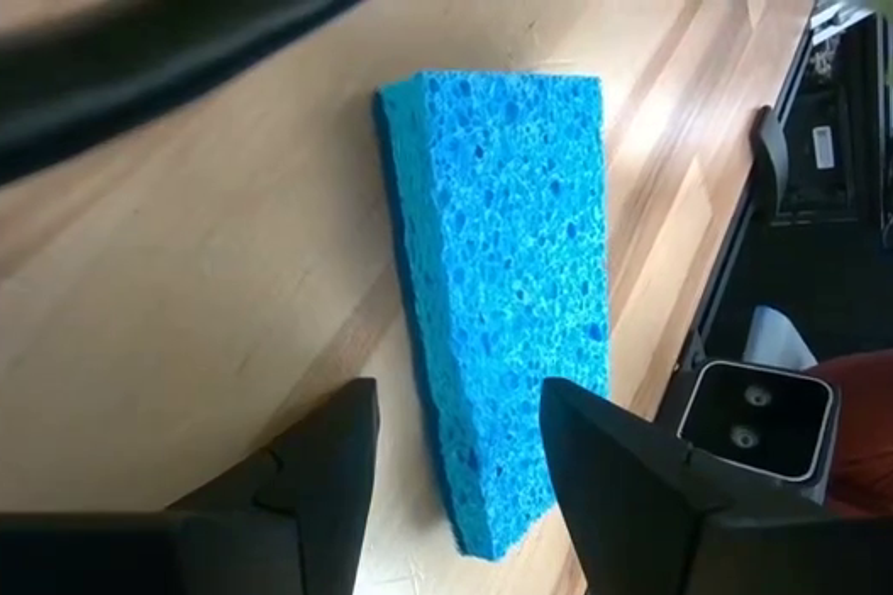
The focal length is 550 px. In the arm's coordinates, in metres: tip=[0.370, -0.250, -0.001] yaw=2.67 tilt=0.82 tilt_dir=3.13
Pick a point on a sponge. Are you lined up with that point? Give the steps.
Sponge: pixel (502, 278)
Where the gripper would land if lowered vertically: (451, 404)
Gap right in the picture ≈ 0.011 m
Gap up in the picture ≈ 0.026 m
Picture right, in the arm's axes = (cos(yaw), sin(yaw)) = (cos(2.67), sin(2.67)) = (-0.891, 0.454)
Picture up, in the arm's axes = (-sin(yaw), cos(yaw)) = (-0.454, -0.891)
Move = gap right × picture right + gap up × picture up = 0.011 × (-0.891, 0.454) + 0.026 × (-0.454, -0.891) = (-0.022, -0.018) m
Goal = tip + move = (0.370, -0.250) + (-0.022, -0.018) = (0.348, -0.268) m
Distance to move = √((-0.022)² + (-0.018)²) = 0.028 m
Lined up (within 0.02 m)? 0.028 ≥ 0.02, so no
